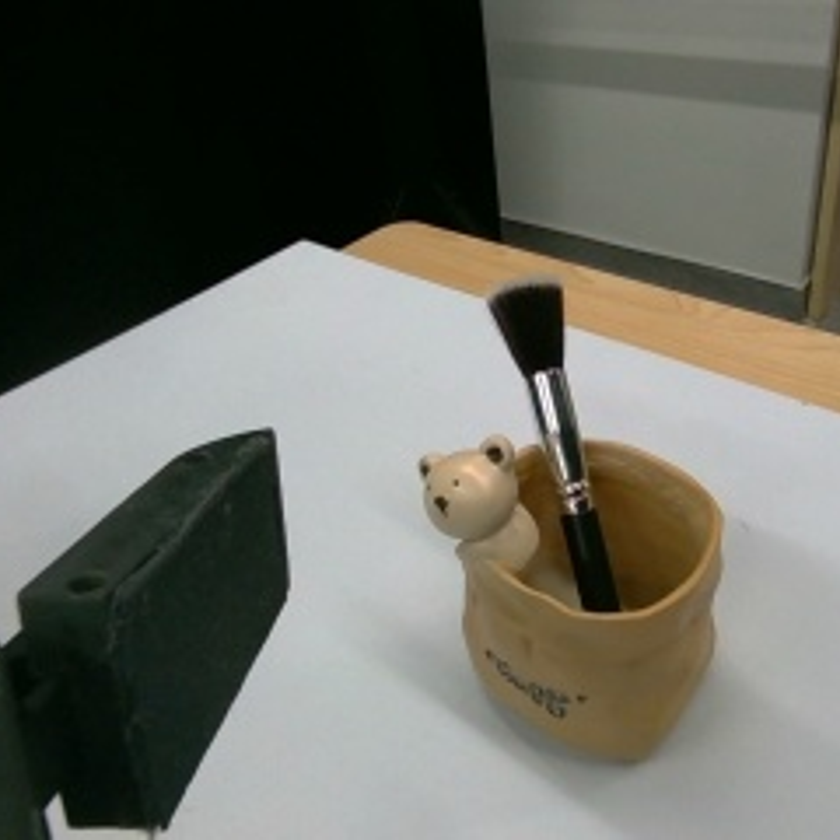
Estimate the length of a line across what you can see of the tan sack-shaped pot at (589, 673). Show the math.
True size ~ 9.3 cm
Opposite edges: (533, 726), (661, 462)
Size in the image = sqrt((661 - 533)**2 + (726 - 462)**2) = 293 px
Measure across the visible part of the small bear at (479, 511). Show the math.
True size ~ 3.3 cm
Opposite edges: (461, 451), (494, 562)
Size in the image = sqrt((494 - 461)**2 + (562 - 451)**2) = 116 px
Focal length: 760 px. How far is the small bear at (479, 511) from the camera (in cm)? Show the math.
Depth = focal length * true size / size in the image = 760 * 3.3 / 116 = 21.6 cm
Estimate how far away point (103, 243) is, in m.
1.045
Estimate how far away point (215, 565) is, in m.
0.077
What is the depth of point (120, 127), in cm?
101.4
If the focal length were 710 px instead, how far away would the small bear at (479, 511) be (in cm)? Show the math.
Depth = focal length * true size / size in the image = 710 * 3.3 / 116 = 20.2 cm
